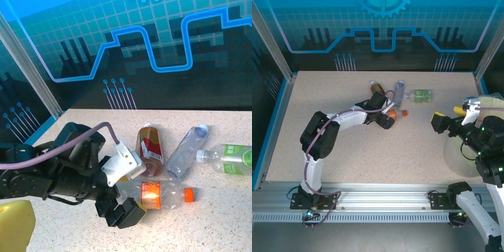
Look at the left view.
Q1. Give me the range from the camera to the spot at pixel (42,33). Report lengths in cm.
A1. Approximately 81.9 cm

Q2. How far into the scene is the green-labelled bottle @ (240,159), counting from the camera (cm)?
A2. Approximately 45.3 cm

Q3. Does the spot at pixel (169,235) sit beyond the 20 cm mark from the camera?
A3. Yes

Q4. closer one? the metal post @ (20,53) / the spot at pixel (55,119)
A4. The metal post @ (20,53)

Q5. How far apart, point to point, are the green-labelled bottle @ (240,159) and the red-labelled bottle @ (150,146) (cm)?
A5. Approximately 21.0 cm

Q6. Report the depth value at the red-labelled bottle @ (150,146). Report lengths in cm.
A6. Approximately 55.6 cm

